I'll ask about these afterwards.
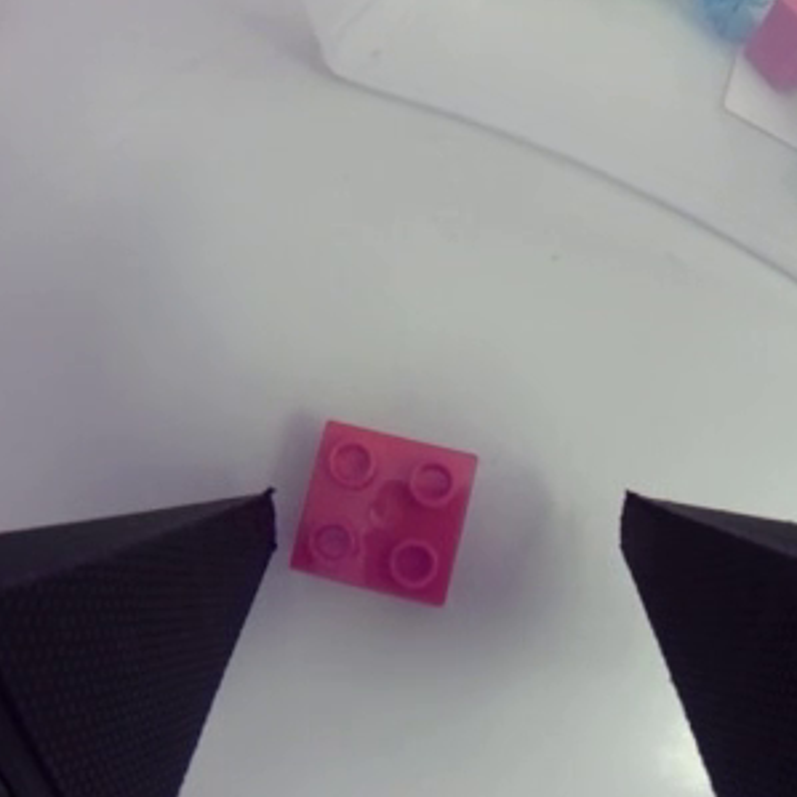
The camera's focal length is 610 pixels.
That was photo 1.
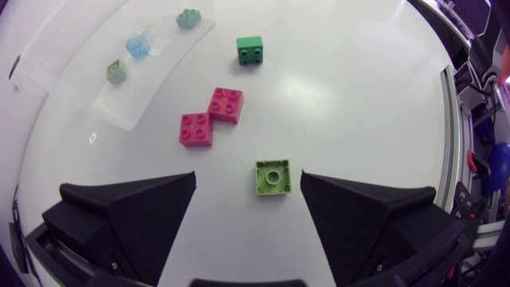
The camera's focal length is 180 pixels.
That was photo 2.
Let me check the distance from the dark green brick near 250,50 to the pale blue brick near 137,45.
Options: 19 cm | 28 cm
19 cm
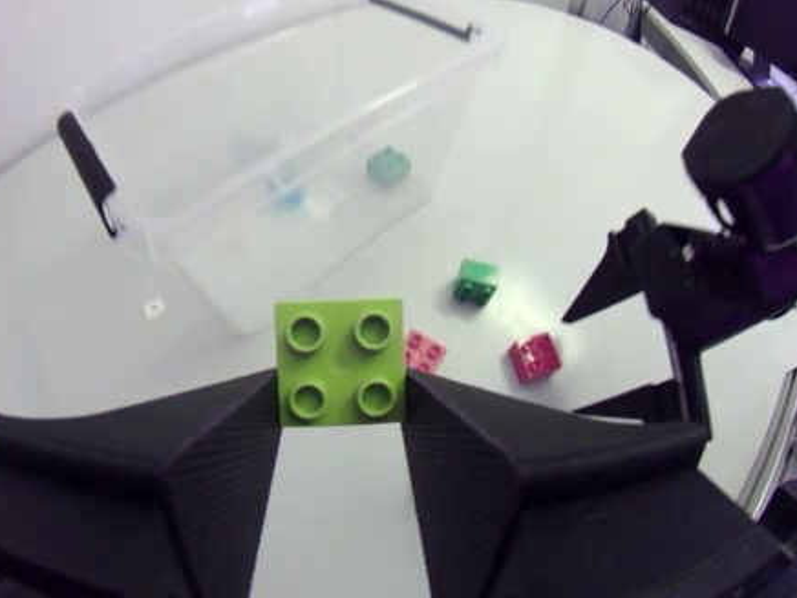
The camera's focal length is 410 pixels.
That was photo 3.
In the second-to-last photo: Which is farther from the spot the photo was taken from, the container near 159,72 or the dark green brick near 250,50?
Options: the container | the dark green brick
the container
